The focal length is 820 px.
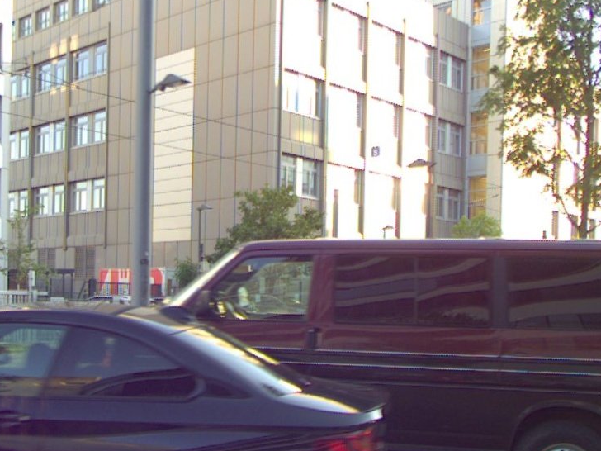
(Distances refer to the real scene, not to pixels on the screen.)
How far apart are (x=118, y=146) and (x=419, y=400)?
5111cm

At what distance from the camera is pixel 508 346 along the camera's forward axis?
6.36 metres

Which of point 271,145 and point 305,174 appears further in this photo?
point 305,174

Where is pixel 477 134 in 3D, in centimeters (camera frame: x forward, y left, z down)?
(6515, -1237, -621)

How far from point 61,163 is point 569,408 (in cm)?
5632

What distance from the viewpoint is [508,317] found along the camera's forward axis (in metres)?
6.35

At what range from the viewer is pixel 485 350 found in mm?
6367

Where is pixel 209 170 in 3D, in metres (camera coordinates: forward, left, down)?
(50.02, 5.53, -3.22)

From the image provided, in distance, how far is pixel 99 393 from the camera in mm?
3721

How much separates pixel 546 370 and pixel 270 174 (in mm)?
41182

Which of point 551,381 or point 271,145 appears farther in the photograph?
point 271,145

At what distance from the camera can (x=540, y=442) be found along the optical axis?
6.23m

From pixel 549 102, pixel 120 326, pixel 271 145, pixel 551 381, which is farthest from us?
pixel 271 145

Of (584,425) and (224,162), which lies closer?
(584,425)

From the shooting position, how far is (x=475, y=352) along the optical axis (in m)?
6.32

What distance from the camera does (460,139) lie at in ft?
214

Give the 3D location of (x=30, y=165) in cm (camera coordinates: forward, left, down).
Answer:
(6132, 2062, -462)

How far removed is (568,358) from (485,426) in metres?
0.73

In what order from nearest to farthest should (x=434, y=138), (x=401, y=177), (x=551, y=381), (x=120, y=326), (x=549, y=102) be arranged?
(x=120, y=326) < (x=551, y=381) < (x=549, y=102) < (x=401, y=177) < (x=434, y=138)

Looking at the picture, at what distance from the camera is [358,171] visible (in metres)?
54.5

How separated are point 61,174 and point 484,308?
183 ft

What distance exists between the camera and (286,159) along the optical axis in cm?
4831

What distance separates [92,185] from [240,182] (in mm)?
14205
